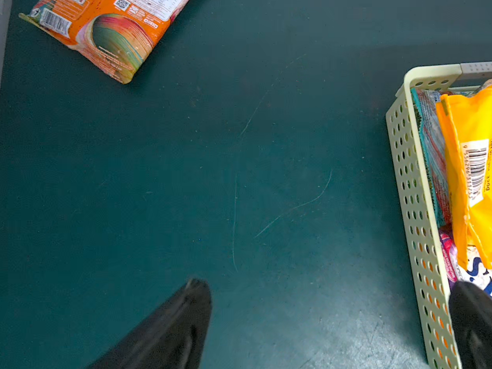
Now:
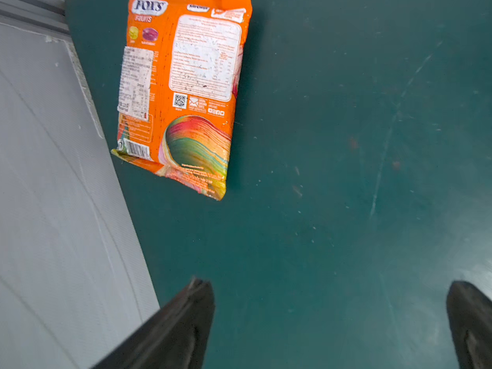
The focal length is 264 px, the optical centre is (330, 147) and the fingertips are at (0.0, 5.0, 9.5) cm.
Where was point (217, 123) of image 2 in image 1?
[148, 31]
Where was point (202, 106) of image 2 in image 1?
[140, 15]
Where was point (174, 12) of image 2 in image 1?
out of view
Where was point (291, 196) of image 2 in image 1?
[186, 105]
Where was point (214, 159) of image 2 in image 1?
[132, 54]
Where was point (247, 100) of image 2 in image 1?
[178, 31]
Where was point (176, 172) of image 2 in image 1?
[89, 51]
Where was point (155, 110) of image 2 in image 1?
out of view
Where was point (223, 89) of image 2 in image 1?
[164, 12]
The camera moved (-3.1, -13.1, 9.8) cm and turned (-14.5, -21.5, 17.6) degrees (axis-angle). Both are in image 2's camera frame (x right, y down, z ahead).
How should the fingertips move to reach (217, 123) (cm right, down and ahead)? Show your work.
In image 1: (148, 31)
Lens distortion: small, but non-square pixels can throw off triangulation
Depth ≈ 22.6 cm
Right of the camera ≈ -9.6 cm
Down from the camera ≈ -1.9 cm
From the fingertips = (right, down, depth) − fingertips = (-9.6, -1.9, 22.6) − (0.0, 5.0, 9.5) = (-9.6, -6.9, 13.1) cm
Is that point where the fingertips would close? no
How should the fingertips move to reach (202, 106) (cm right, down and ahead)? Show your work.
In image 1: (140, 15)
Lens distortion: small, but non-square pixels can throw off triangulation
Depth ≈ 23.0 cm
Right of the camera ≈ -11.1 cm
Down from the camera ≈ -3.3 cm
From the fingertips = (right, down, depth) − fingertips = (-11.1, -3.3, 23.0) − (0.0, 5.0, 9.5) = (-11.1, -8.3, 13.5) cm
Is that point where the fingertips would close? no
